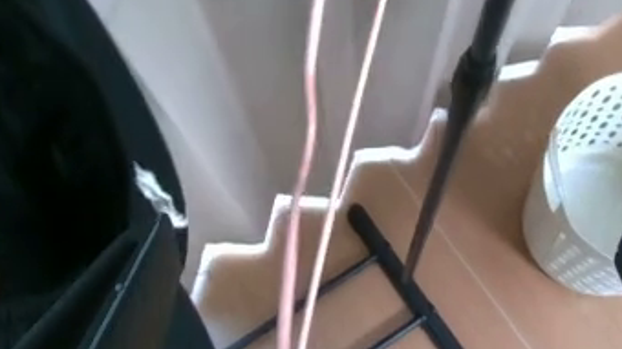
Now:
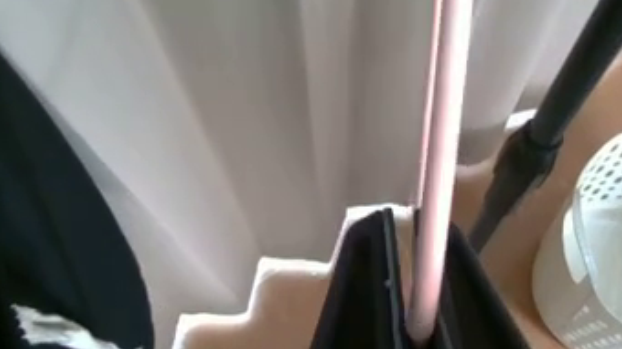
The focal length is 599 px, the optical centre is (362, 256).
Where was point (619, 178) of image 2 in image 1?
[603, 123]
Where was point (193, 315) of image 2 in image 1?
[216, 244]
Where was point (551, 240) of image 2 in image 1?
[536, 179]
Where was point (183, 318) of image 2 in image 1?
[208, 247]
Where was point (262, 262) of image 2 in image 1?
[278, 197]
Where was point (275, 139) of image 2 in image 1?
[288, 79]
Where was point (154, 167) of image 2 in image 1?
[187, 98]
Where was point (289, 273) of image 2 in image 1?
[303, 209]
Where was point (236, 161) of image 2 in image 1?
[255, 99]
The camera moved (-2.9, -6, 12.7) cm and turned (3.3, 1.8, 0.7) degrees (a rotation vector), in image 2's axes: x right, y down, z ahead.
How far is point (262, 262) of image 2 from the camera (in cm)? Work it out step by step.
Match in image 1: (278, 197)
Lens distortion: small
Corrected for the turn = (278, 197) rotated by (-3.3, -1.8, -0.7) degrees = (259, 233)
Disparity in y = 233 − 262 = -29 px
Pixels from centre = 233 − 256 = -23 px
Depth = (focal length × move down − pixels from centre × move ahead) / disparity = (599 × (-6) − (-23) × 12.7) / (-29) = (-3594 − (-292.1)) / (-29) = -3301.9 / (-29) = 113.9 cm
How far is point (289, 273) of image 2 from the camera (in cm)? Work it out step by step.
Match in image 1: (303, 209)
Lens distortion: small
Corrected for the turn = (303, 209) rotated by (-3.3, -1.8, -0.7) degrees = (284, 244)
Disparity in y = 244 − 273 = -29 px
Pixels from centre = 244 − 256 = -12 px
Depth = (focal length × move down − pixels from centre × move ahead) / disparity = (599 × (-6) − (-12) × 12.7) / (-29) = (-3594 − (-152.4)) / (-29) = -3441.6 / (-29) = 118.7 cm
